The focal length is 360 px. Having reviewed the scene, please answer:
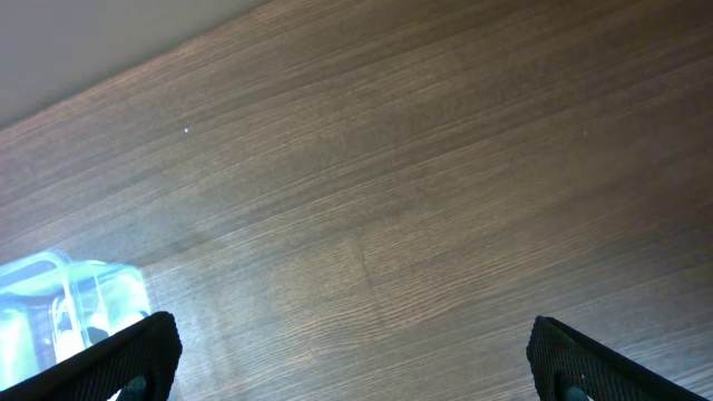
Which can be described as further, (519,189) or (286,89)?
(286,89)

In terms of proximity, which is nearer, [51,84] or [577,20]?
[577,20]

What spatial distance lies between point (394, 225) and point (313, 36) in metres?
0.230

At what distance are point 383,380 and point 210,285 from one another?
19.5cm

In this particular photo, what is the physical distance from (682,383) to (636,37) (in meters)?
0.321

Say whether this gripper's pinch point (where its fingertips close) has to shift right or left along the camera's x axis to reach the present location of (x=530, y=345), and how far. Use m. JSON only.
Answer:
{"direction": "right", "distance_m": 0.047}

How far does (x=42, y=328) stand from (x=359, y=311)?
0.338 metres

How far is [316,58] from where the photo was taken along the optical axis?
0.397m

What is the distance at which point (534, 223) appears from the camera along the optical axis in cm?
33.8

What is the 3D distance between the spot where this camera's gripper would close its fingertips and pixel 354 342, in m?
0.265

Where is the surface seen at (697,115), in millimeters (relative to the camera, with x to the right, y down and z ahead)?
(323, -79, 336)

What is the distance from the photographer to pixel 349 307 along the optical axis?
13.63 inches

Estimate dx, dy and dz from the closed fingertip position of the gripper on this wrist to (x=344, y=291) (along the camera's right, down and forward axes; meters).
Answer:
(-0.008, 0.054, 0.255)

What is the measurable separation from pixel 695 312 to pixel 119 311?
0.541 meters

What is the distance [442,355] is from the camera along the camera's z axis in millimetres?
328

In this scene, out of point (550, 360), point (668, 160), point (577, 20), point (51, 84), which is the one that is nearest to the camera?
point (550, 360)

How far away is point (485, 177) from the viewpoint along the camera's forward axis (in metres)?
0.351

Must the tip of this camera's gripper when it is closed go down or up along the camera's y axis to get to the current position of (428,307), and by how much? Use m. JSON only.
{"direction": "down", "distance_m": 0.067}

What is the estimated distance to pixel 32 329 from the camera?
1.251ft

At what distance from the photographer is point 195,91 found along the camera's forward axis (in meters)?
0.409

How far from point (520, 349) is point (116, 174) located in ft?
1.490

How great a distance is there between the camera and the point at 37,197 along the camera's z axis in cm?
41.1

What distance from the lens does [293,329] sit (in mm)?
350

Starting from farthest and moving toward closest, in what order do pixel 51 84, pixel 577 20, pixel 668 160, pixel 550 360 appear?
pixel 51 84, pixel 577 20, pixel 668 160, pixel 550 360

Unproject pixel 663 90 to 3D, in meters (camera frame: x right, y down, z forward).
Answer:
(0.298, -0.104, 0.344)

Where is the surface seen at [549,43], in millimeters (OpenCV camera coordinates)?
(201, -159, 367)
